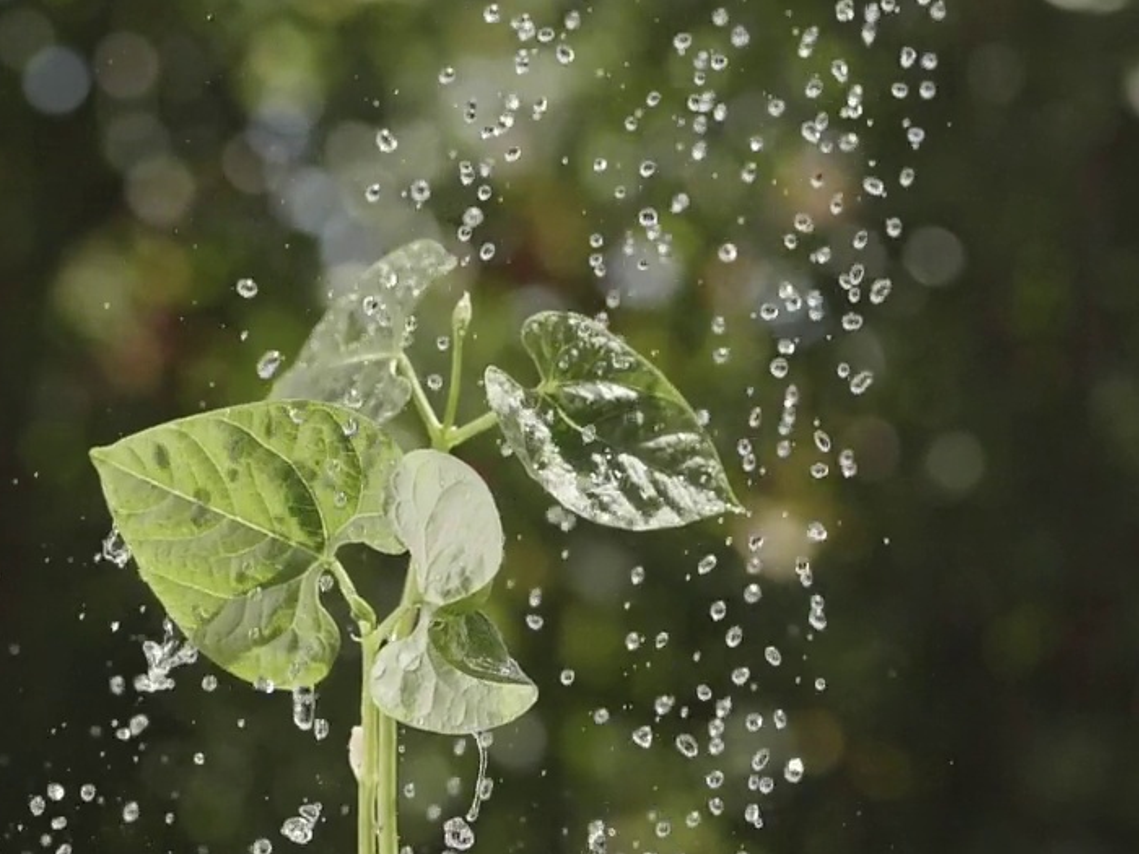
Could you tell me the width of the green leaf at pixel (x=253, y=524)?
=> approx. 6 cm
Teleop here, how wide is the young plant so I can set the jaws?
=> approx. 11 cm
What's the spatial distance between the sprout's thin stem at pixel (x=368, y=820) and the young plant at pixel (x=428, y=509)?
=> approx. 9 cm
